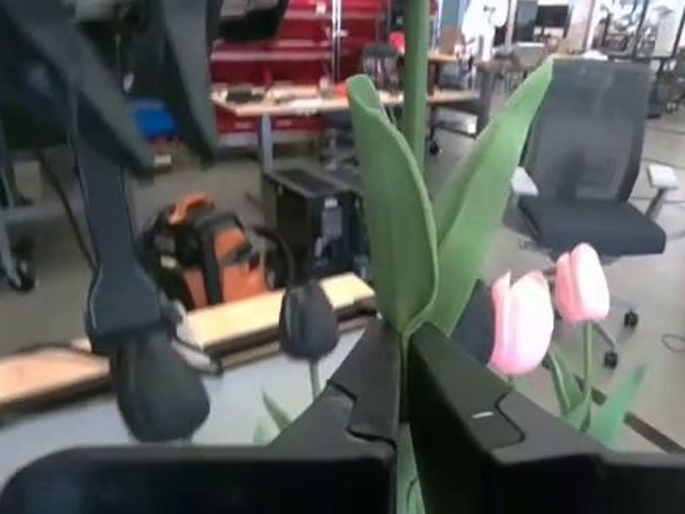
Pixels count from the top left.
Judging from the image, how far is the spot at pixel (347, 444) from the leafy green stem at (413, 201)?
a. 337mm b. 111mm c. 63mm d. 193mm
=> c
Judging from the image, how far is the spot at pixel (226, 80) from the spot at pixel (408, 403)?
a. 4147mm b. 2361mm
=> a
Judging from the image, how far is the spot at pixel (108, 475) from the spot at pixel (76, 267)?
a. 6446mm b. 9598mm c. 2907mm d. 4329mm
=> c
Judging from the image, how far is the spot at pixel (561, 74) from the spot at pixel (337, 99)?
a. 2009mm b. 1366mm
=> b
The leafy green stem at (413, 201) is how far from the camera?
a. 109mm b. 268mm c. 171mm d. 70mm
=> a
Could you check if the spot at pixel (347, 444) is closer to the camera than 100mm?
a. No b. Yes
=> b
